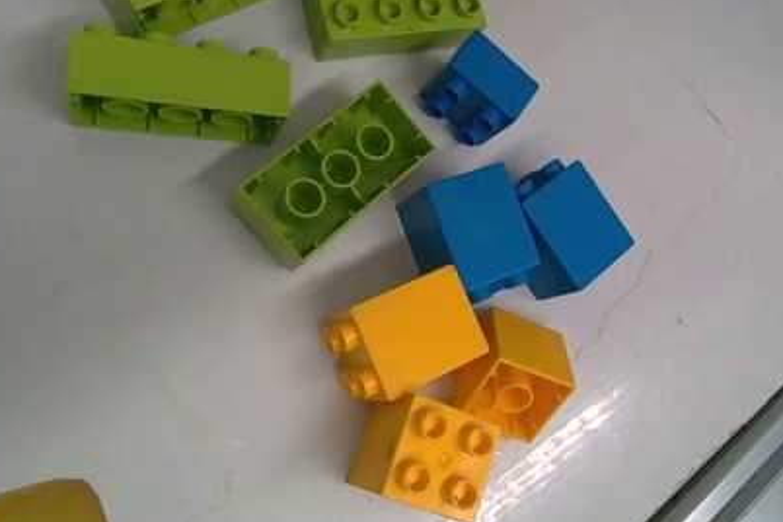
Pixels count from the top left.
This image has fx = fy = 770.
Tearing strips off a print of this image starting at its bottom, which of the green brick seen at [371, 4] or the small blue brick seen at [484, 88] is torn away first? the small blue brick
Which direction, as seen by the camera, would carry the long green lego seen at [310, 193] toward the small blue brick seen at [484, 88] rather than away from it: left or right? right
Would a person facing the camera see the small blue brick seen at [484, 88] to the left of the long green lego seen at [310, 193]? yes
